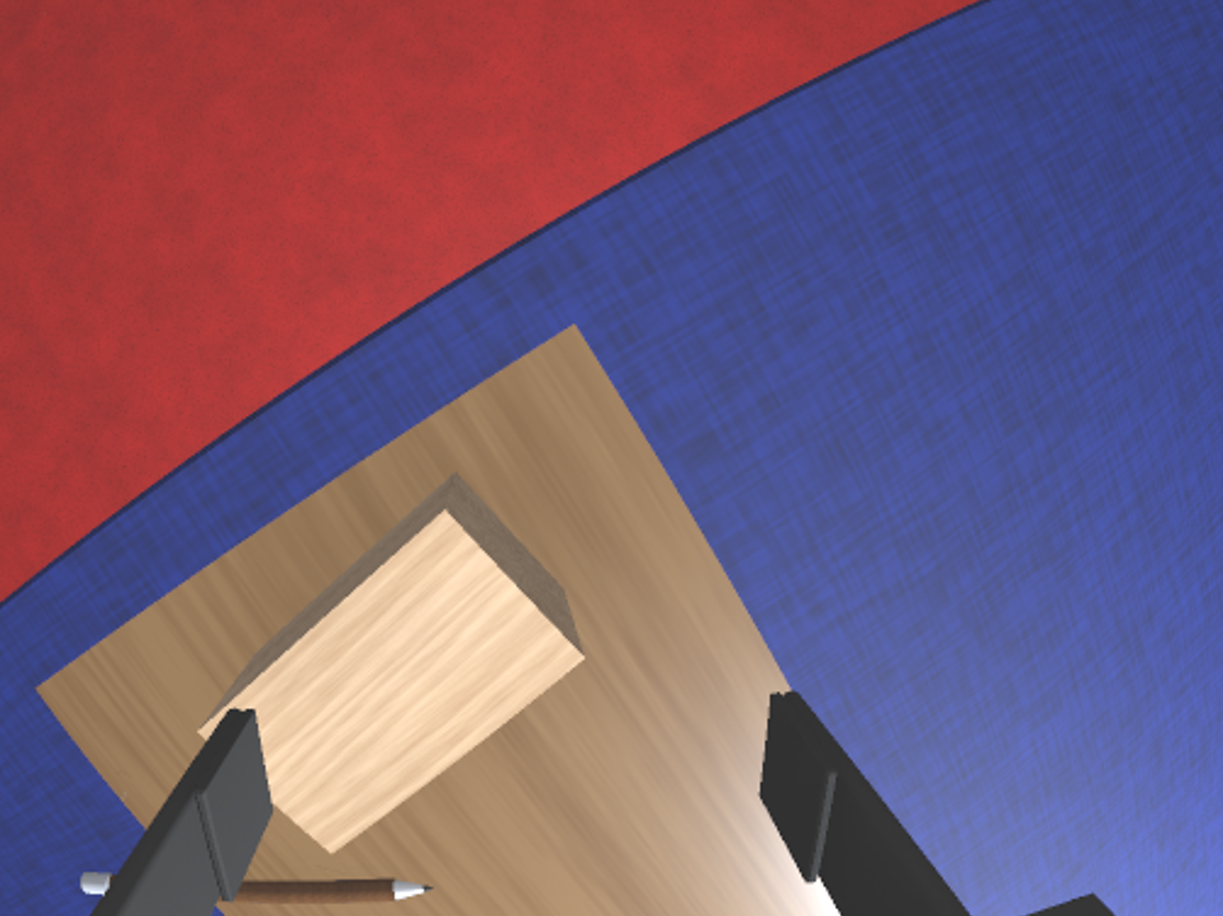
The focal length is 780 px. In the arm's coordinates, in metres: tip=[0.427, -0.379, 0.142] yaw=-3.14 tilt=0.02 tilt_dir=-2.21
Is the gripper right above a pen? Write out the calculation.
Pen: at (296, 890)
Spot straight below the gripper: (505, 611)
Error right in the image ≈ -0.072 m
Error up in the image ≈ -0.117 m
Image right, in the arm's axes = (cos(yaw), sin(yaw)) = (cos(-3.14), sin(-3.14)) = (-1.000, -0.002)
Image up, in the arm's axes = (-sin(yaw), cos(yaw)) = (0.002, -1.000)
Move = error right * image right + error up * image up = -0.072 * (-1.000, -0.002) + (-0.117) * (0.002, -1.000) = (0.072, 0.117) m
Target = tip + move = (0.427, -0.379) + (0.072, 0.117) = (0.499, -0.262) m
Distance to move = sqrt(0.072^2 + 0.117^2) = 0.137 m
Lined up (within 0.02 m)? 0.137 >= 0.02, so no
